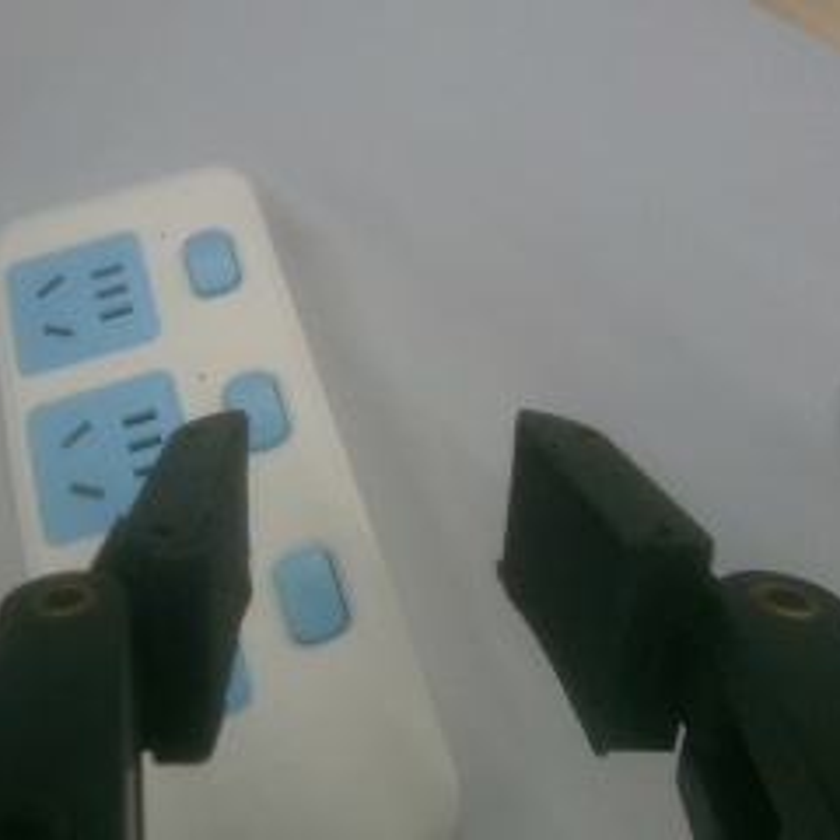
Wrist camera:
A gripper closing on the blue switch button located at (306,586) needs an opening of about 1.1 cm.
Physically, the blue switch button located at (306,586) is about 1.7 cm in length.
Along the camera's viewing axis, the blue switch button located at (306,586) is 15.0 cm out.
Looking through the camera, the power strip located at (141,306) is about 18.1 cm away.
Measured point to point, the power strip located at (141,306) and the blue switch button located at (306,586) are 7.8 cm apart.
